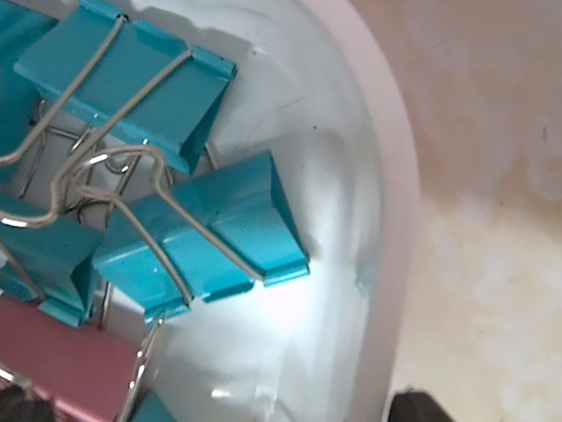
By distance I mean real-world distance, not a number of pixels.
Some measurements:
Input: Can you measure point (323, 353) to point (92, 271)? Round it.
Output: Approx. 7 centimetres.
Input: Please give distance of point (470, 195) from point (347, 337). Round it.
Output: Approx. 6 centimetres.
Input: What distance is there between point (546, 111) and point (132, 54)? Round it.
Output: Approx. 12 centimetres.
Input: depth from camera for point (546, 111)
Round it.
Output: Approx. 16 centimetres.
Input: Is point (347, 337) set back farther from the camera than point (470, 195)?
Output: Nope.
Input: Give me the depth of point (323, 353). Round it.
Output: Approx. 17 centimetres.
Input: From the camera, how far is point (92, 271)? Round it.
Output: Approx. 17 centimetres.
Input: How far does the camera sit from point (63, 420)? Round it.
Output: Approx. 17 centimetres.
